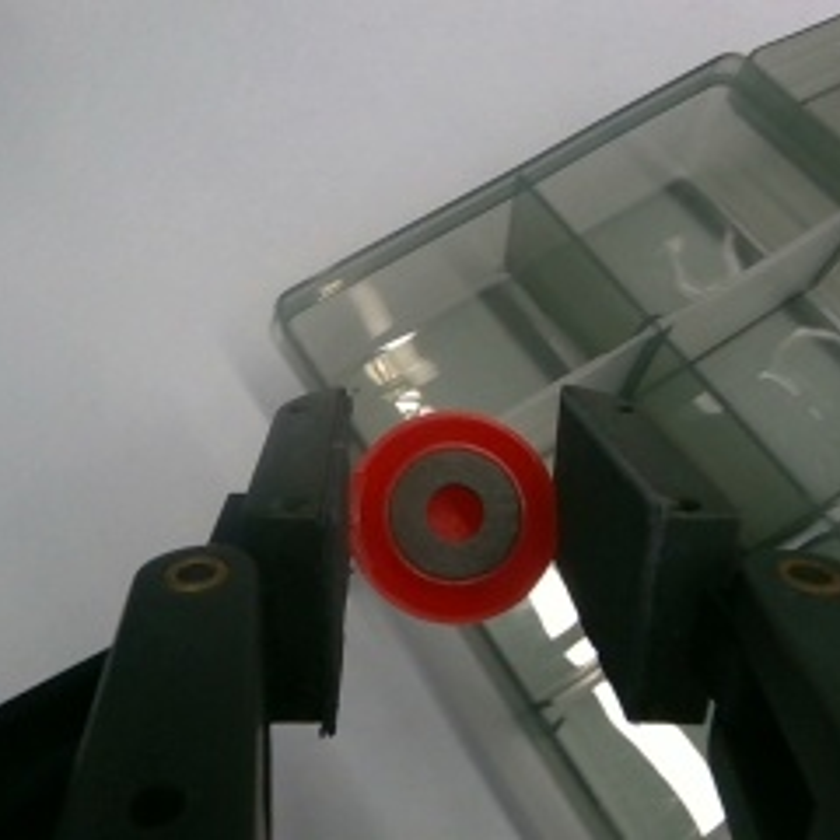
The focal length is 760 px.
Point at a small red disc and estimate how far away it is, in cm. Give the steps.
Location: (453, 488)
Opposite edges: (453, 414), (453, 621)
Apparent size = 621 - 414 = 207 px
Real size ~ 2.4 cm
Distance = focal length * real size / apparent size = 760 * 2.4 / 207 = 8.8 cm
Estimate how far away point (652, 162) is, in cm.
20.3
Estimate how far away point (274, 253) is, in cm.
21.6
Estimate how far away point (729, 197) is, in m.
0.21
